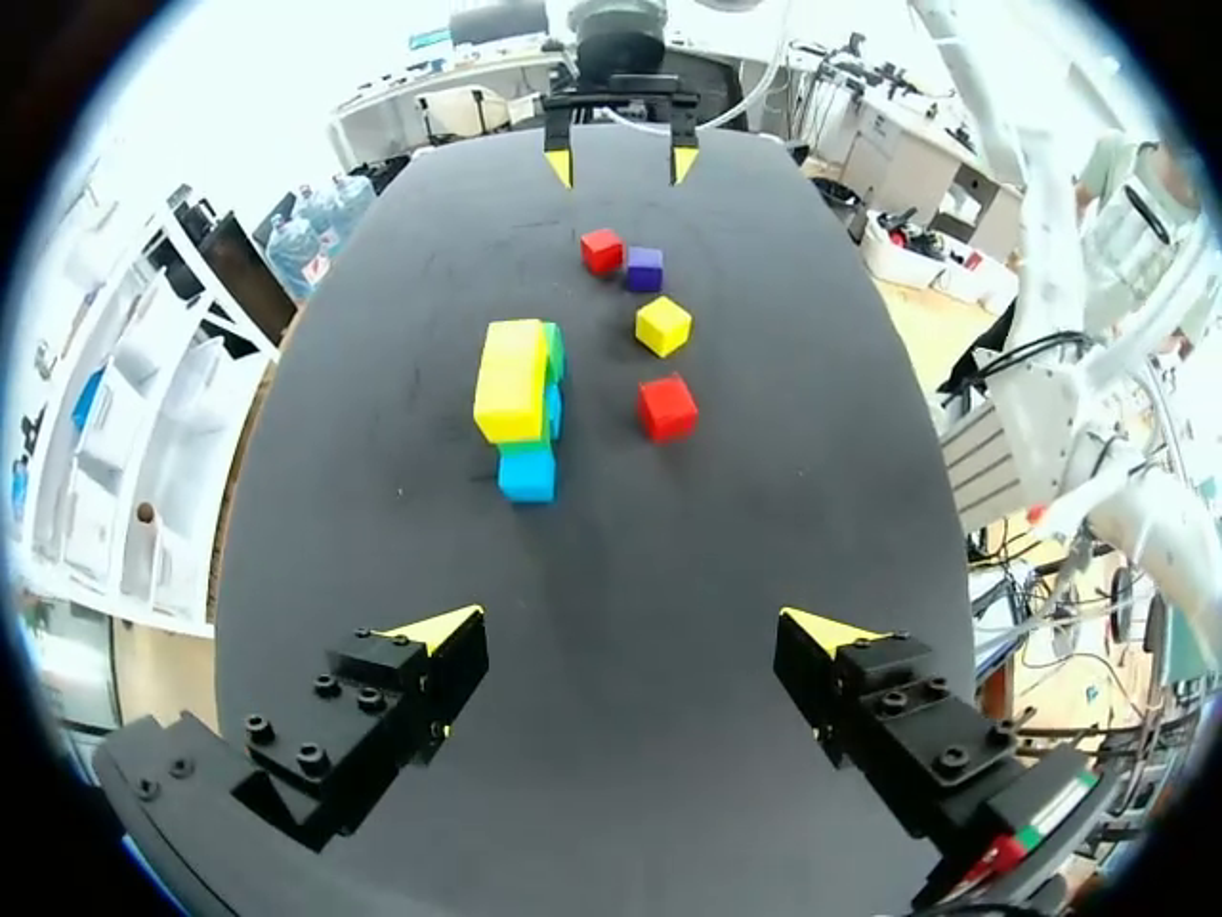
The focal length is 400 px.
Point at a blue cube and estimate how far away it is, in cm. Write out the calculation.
Position in the image: (527, 467)
Edges: (499, 472), (554, 472)
Span in the image = 554 − 499 = 55 px
Real span ≈ 3.5 cm
Depth = focal length × real span / span in the image = 400 × 3.5 / 55 = 25.5 cm
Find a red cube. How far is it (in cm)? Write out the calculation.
Position in the image: (669, 411)
Edges: (641, 415), (694, 401)
Span in the image = √((694 − 641)² + (415 − 401)²) = 55 px
Real span ≈ 3.7 cm
Depth = focal length × real span / span in the image = 400 × 3.7 / 55 = 26.9 cm
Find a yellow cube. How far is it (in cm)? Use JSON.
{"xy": [663, 323], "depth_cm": 28.6}
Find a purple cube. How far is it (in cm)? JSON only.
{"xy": [642, 277], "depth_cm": 32.4}
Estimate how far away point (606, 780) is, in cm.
19.2
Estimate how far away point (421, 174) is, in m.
0.476
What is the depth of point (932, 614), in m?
0.230
